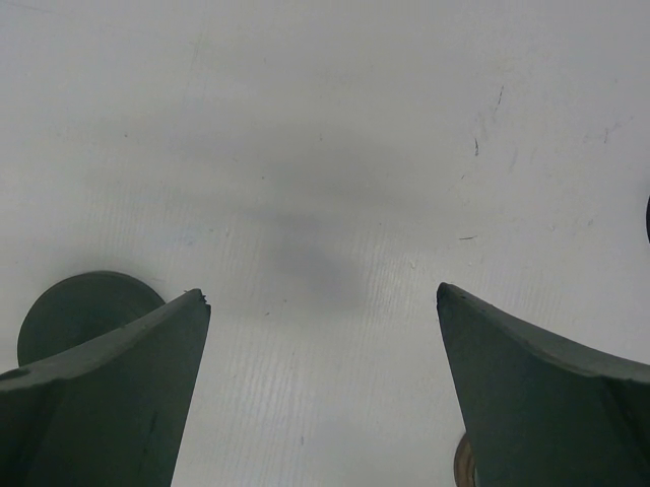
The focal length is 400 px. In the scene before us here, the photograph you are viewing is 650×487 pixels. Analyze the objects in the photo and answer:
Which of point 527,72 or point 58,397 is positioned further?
point 527,72

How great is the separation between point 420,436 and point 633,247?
0.219m

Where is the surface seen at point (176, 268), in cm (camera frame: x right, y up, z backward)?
(-11.1, -1.4, -29.3)

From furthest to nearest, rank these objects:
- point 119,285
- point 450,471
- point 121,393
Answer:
1. point 450,471
2. point 119,285
3. point 121,393

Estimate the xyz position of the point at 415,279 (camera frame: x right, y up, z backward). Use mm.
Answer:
(67, -23, -298)

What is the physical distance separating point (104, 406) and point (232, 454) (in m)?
0.255

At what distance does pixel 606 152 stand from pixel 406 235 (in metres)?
0.165

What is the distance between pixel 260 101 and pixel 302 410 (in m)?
0.233

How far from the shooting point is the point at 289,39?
28.8cm

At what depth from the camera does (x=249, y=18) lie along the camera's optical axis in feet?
0.940

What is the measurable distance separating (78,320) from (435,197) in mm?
273

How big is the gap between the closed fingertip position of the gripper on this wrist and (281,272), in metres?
0.149

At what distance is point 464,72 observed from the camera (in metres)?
0.292

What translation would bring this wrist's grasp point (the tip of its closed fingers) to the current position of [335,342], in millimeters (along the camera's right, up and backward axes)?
(8, -53, -149)

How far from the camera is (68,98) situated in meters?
0.286

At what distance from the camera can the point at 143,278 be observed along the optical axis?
0.293 metres

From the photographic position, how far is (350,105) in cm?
29.1

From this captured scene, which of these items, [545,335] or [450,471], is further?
[450,471]

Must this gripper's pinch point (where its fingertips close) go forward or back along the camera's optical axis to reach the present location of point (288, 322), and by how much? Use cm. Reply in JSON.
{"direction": "forward", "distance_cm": 14.8}

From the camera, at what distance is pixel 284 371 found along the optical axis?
0.299 meters

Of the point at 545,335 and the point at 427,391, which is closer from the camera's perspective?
the point at 545,335

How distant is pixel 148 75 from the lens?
0.287 metres

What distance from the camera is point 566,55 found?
29.4 centimetres

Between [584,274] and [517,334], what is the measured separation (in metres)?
0.258

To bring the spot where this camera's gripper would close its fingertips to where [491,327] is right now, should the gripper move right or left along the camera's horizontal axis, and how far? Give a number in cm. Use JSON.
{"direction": "right", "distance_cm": 4.4}

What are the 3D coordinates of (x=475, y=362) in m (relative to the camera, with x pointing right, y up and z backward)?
(0.043, -0.033, -0.113)

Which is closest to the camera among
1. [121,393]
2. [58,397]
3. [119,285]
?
[58,397]
